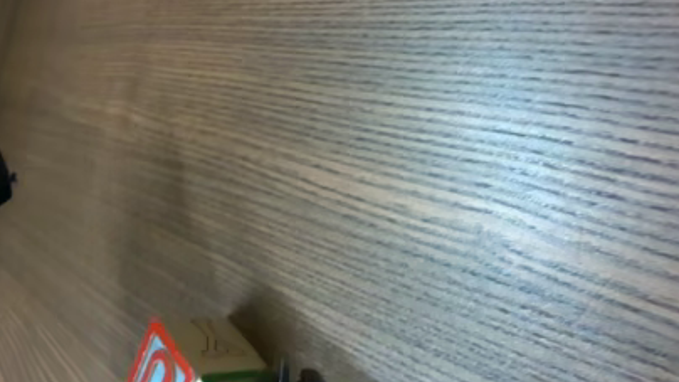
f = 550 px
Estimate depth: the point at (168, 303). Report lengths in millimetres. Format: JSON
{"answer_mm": 217}
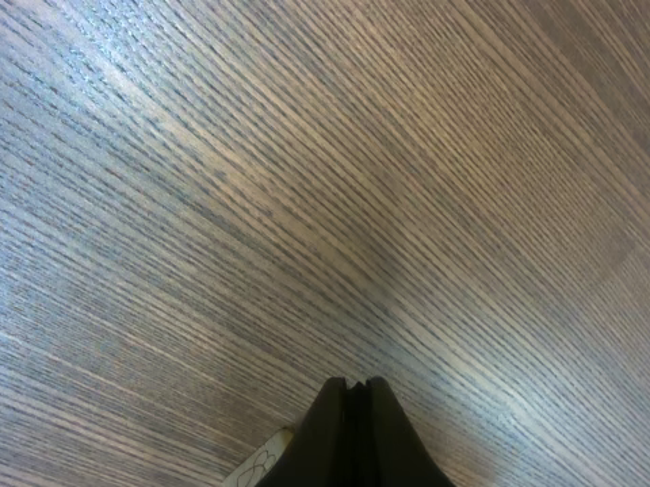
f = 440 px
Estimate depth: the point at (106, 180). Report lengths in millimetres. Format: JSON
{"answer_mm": 133}
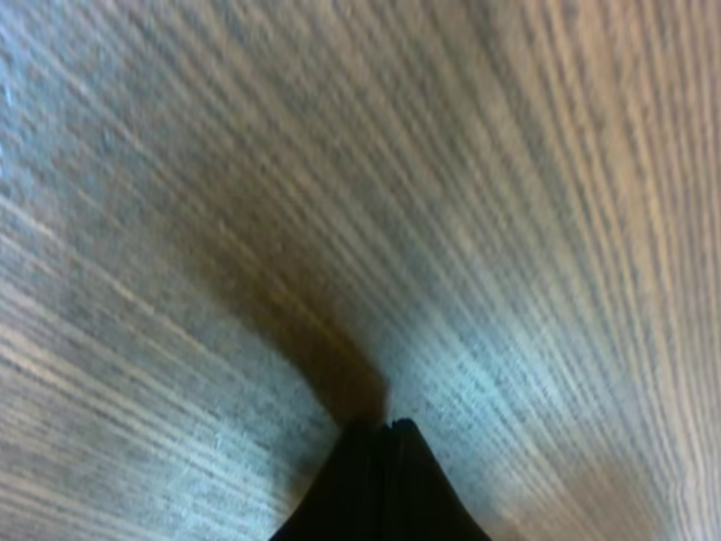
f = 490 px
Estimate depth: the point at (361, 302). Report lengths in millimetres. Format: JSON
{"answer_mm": 83}
